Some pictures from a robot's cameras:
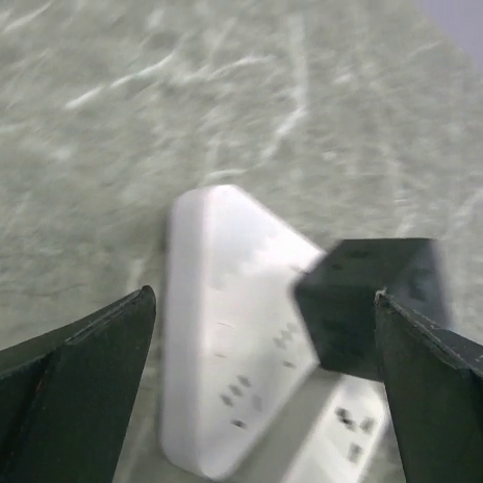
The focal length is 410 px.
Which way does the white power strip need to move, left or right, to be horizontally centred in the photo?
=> left
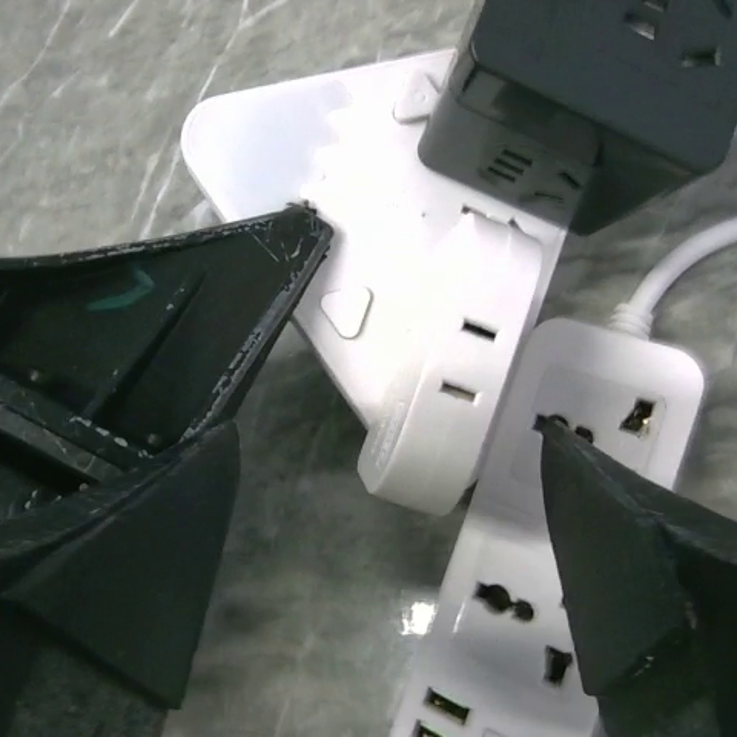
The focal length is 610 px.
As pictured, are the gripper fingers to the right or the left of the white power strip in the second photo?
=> left
